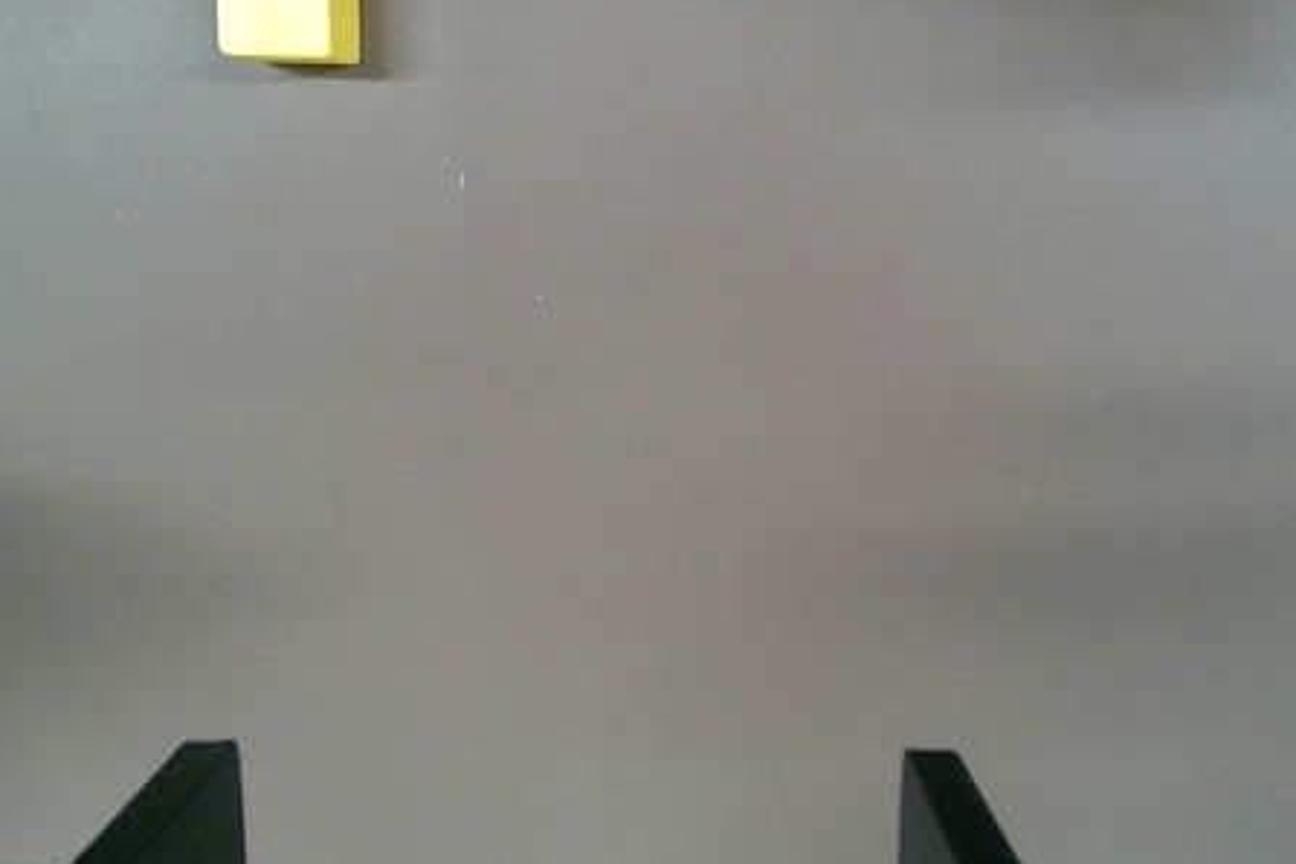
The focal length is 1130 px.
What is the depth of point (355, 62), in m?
0.53
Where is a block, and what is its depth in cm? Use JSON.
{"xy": [291, 1], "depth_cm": 48.6}
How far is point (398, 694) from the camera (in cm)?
59.9
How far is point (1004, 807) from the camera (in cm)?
60.6
